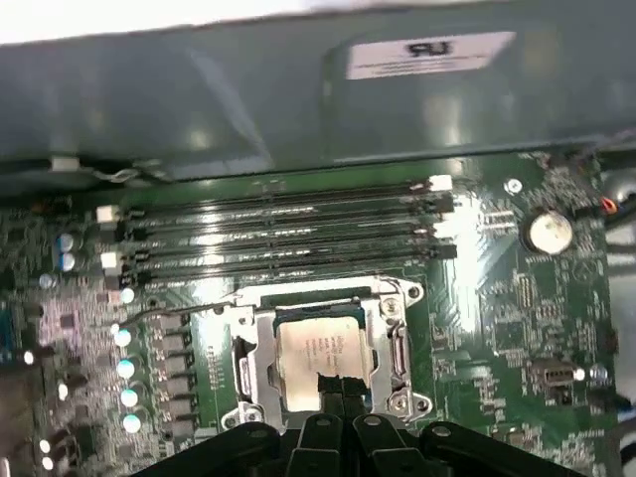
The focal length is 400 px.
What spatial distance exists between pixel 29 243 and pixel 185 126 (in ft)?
0.436

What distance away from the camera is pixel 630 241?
20.7cm

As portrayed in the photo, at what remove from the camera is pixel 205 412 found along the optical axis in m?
0.194

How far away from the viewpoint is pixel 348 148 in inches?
6.37

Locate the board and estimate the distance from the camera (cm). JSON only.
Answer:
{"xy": [497, 329], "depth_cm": 19.3}

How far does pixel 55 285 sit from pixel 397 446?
17.9cm

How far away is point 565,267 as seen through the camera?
0.192 metres

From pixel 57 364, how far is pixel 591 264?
26.9cm

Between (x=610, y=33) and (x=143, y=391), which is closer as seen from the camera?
(x=610, y=33)

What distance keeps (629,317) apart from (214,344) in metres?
0.217

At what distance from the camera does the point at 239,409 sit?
0.621 ft

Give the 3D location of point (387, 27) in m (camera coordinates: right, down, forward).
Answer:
(0.012, -0.037, 0.066)

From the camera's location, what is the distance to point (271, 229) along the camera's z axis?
19.0 centimetres

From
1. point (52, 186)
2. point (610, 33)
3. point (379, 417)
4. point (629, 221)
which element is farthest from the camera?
point (629, 221)

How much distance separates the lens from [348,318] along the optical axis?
0.184 meters

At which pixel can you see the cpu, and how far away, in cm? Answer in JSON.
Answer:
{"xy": [316, 343], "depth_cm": 18.4}

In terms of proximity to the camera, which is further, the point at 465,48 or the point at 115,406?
the point at 115,406

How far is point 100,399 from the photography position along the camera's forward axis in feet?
0.636

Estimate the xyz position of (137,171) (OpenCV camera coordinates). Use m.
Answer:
(-0.078, -0.032, 0.171)
